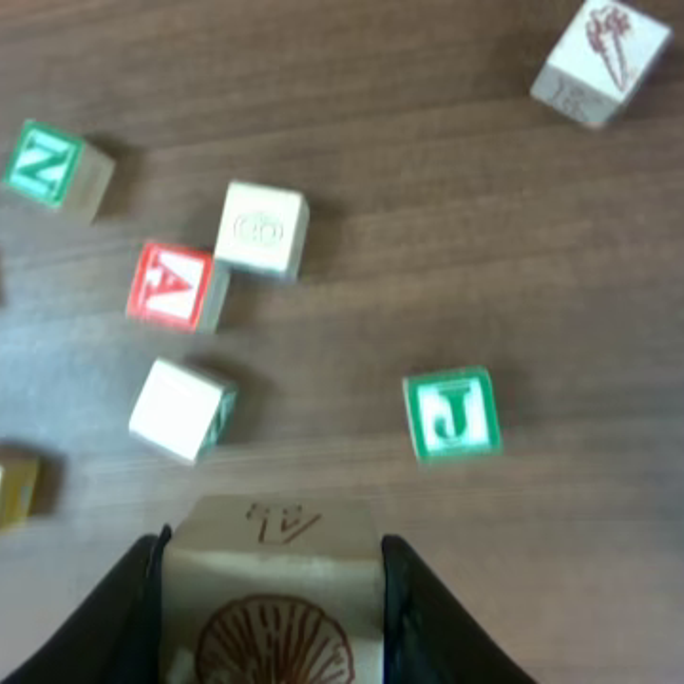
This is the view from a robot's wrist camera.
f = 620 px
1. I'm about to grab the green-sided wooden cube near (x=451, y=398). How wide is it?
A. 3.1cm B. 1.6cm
A
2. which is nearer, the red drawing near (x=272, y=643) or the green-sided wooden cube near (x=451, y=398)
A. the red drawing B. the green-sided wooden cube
A
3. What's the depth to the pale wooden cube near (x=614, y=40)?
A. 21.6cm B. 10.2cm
A
